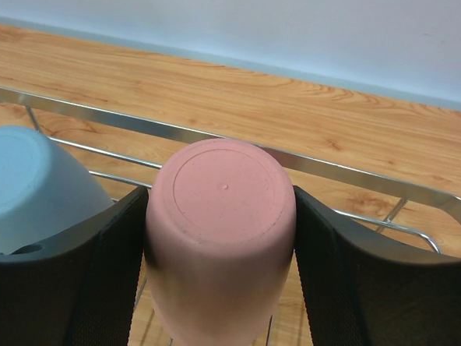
Reading the photo right to left like a line of Arabic text, do you come to the dish rack near (456, 207) after or before the photo's centre?
A) before
B) after
A)
For someone looking through this camera's viewfinder, is the dish rack near (456, 207) on their right or left?
A) left
B) right
B)
